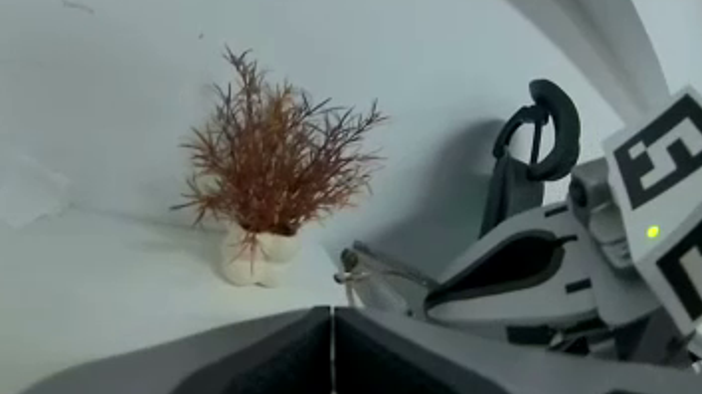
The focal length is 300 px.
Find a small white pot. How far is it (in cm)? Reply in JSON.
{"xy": [261, 257], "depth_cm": 34.6}
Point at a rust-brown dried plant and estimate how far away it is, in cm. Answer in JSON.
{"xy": [283, 160], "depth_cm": 33.2}
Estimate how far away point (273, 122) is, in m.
0.34
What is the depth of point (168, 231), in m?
0.40
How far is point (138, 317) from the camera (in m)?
0.24
